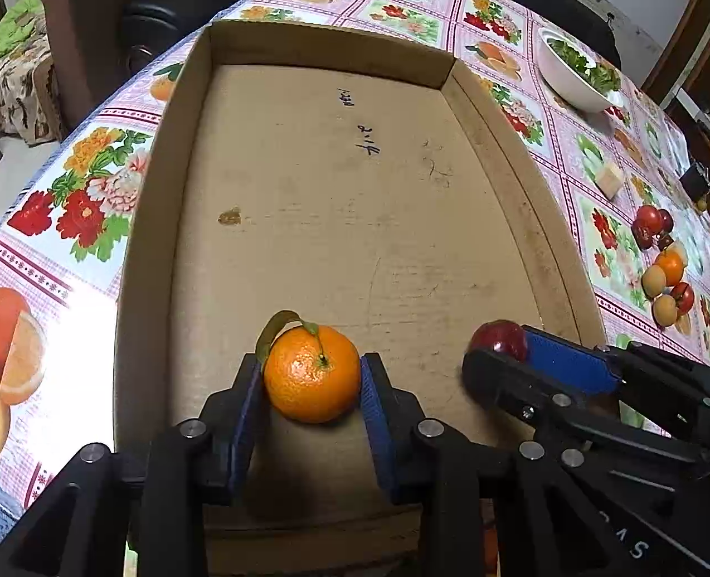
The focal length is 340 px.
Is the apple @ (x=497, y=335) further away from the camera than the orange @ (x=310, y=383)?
Yes.
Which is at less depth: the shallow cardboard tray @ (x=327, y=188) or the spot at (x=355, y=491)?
spot at (x=355, y=491)
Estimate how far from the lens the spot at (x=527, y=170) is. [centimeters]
19.0
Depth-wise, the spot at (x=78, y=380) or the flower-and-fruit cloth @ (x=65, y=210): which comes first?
spot at (x=78, y=380)
